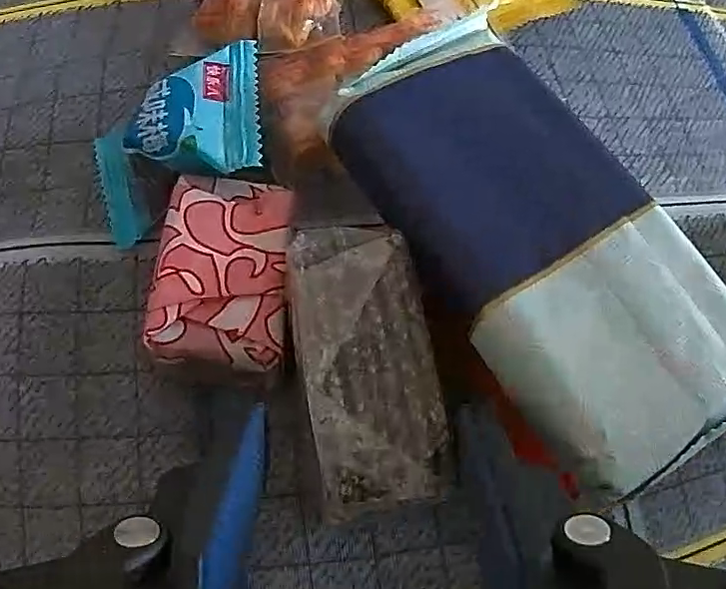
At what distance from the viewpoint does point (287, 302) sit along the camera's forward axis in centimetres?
13.7

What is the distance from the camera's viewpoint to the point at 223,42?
17.4 centimetres

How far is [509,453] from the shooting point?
0.316 ft

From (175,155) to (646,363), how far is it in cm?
11.6

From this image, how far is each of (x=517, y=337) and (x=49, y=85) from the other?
16.8 cm

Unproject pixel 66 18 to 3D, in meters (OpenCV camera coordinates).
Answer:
(-0.110, -0.100, 0.192)

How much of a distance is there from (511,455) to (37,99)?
0.18 meters

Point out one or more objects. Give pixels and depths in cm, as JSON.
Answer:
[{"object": "dark packet", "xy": [362, 368], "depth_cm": 11.9}]

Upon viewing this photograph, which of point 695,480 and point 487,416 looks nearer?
point 487,416

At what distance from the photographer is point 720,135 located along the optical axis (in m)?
0.20

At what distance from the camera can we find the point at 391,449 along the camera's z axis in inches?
4.46

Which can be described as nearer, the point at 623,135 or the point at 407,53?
the point at 407,53

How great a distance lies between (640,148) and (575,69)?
39 mm

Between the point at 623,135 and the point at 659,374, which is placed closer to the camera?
the point at 659,374

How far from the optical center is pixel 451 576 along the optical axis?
13.5 cm

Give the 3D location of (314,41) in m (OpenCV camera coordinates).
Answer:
(-0.015, -0.075, 0.173)

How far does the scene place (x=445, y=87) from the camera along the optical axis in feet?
0.45

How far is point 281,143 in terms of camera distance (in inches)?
6.28
